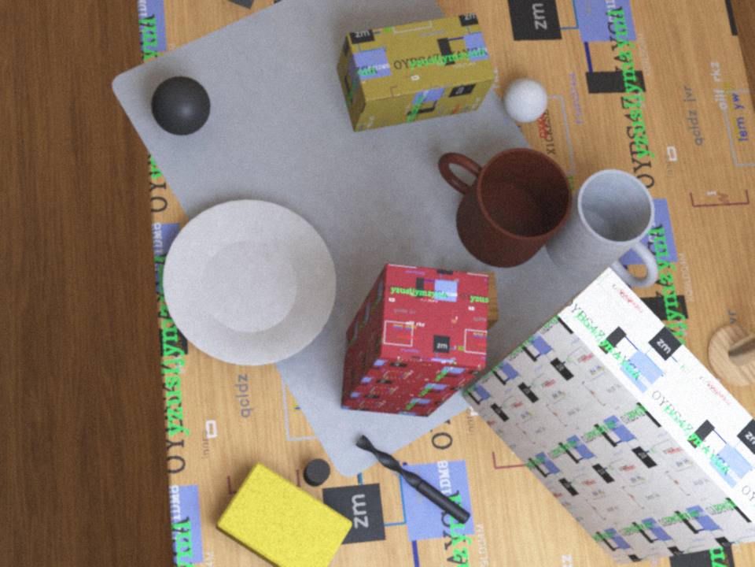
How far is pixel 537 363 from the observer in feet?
2.89

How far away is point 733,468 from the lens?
0.79 meters

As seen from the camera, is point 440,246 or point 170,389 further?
point 440,246

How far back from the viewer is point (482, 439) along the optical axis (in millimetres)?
1052

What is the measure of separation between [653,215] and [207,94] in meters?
0.40

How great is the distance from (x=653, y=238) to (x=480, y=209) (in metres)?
0.20

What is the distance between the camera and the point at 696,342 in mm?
1112

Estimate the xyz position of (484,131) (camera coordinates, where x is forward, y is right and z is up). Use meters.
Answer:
(1.136, 0.100, 0.143)

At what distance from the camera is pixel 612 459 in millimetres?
892

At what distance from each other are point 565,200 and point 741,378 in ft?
0.78

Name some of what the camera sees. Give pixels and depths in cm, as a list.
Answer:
- mug (613,219): 111.2 cm
- cap (316,472): 99.2 cm

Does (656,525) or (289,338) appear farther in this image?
(289,338)

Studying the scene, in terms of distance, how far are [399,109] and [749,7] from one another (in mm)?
1345

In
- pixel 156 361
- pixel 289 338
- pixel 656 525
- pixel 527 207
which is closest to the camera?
pixel 656 525

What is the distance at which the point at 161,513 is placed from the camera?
177.5cm

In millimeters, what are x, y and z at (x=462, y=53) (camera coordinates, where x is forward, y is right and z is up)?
(1077, 76, 206)

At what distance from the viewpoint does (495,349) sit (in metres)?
1.08

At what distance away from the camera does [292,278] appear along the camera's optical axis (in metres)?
1.06
